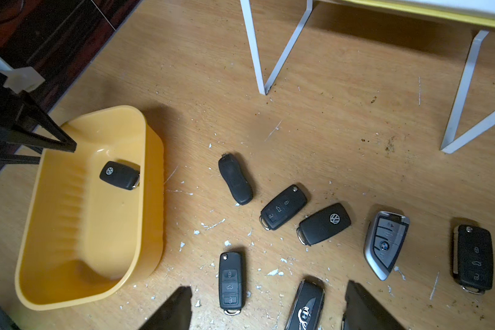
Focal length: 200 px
lateral offset of the black car key at pixel x=289, y=201 from the gripper fingers?
A: right 33 mm
B: left 33 mm
A
Right or left: which way to slide the gripper toward the shallow yellow plastic storage box at pixel x=93, y=243?
A: right
B: left
B
Along the gripper's pointing direction, would the shallow yellow plastic storage box at pixel x=93, y=243 lie beyond a 100 mm advance?
A: Yes
B: No
A
